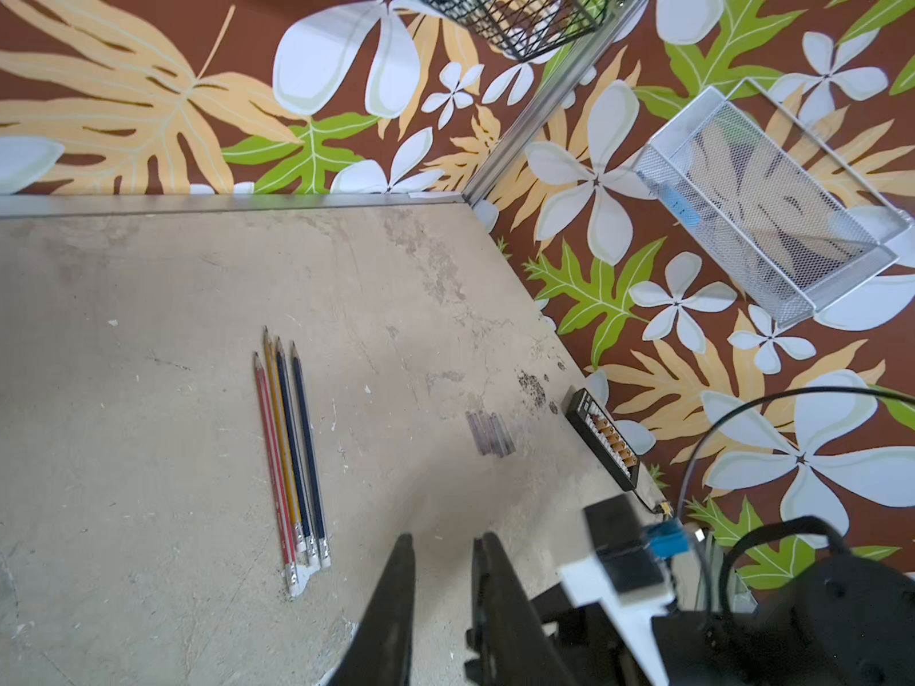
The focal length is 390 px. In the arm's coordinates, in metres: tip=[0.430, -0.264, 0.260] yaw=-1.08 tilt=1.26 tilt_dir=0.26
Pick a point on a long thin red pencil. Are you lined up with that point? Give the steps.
Long thin red pencil: pixel (260, 370)
Going straight down, the gripper lands at: (230, 642)
Gap right in the image ≈ -0.039 m (measured in the arm's xy plane; from this camera angle, the point appears right of the landing spot)
Gap up in the image ≈ 0.180 m
Image right, in the arm's axes = (cos(yaw), sin(yaw)) = (cos(-1.08), sin(-1.08)) = (0.471, -0.882)
Image up, in the arm's axes = (-sin(yaw), cos(yaw)) = (0.882, 0.471)
Move = gap right × image right + gap up × image up = -0.039 × (0.471, -0.882) + 0.180 × (0.882, 0.471) = (0.140, 0.119) m
New position = tip + move = (0.430, -0.264) + (0.140, 0.119) = (0.570, -0.145) m
Length of the move = √(0.140² + 0.119²) = 0.184 m
Lined up (within 0.02 m)? 0.184 ≥ 0.02, so no
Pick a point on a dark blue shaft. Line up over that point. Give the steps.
Dark blue shaft: pixel (298, 375)
Going straight down, the gripper lands at: (230, 642)
Gap right in the image ≈ -0.007 m (measured in the arm's xy plane; from this camera angle, the point appears right of the landing spot)
Gap up in the image ≈ 0.188 m
Image right, in the arm's axes = (cos(yaw), sin(yaw)) = (cos(-1.08), sin(-1.08)) = (0.471, -0.882)
Image up, in the arm's axes = (-sin(yaw), cos(yaw)) = (0.882, 0.471)
Move = gap right × image right + gap up × image up = -0.007 × (0.471, -0.882) + 0.188 × (0.882, 0.471) = (0.163, 0.095) m
New position = tip + move = (0.430, -0.264) + (0.163, 0.095) = (0.593, -0.169) m
Length of the move = √(0.163² + 0.095²) = 0.189 m
Lined up before moving (within 0.02 m)? 0.189 ≥ 0.02, so no
